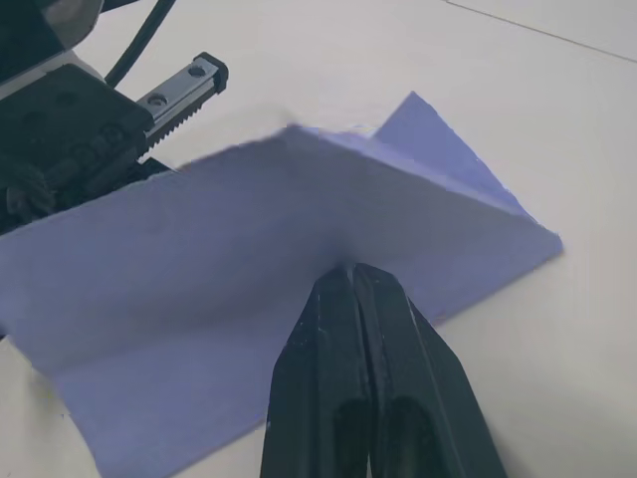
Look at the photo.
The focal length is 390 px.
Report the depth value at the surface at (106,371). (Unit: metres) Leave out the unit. 0.098
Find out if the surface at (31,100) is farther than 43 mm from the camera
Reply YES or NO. YES.
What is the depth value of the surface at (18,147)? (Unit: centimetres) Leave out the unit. 9.3
